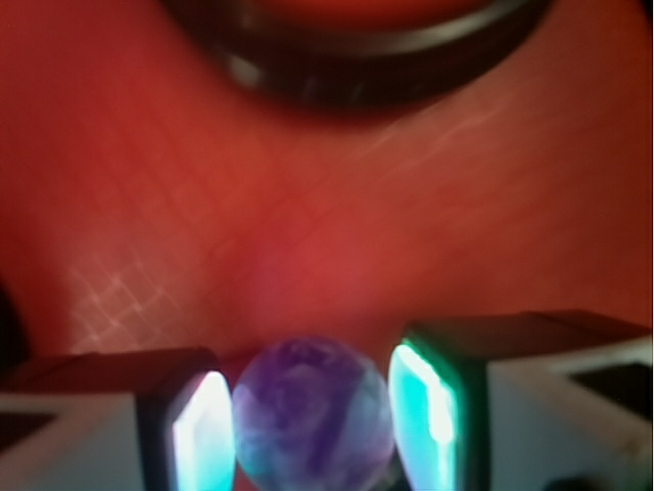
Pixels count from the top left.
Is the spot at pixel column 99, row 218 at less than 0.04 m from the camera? No.
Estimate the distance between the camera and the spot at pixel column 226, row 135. About 0.08 m.
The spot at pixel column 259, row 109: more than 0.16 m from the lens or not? No.
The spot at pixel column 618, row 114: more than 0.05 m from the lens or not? Yes.
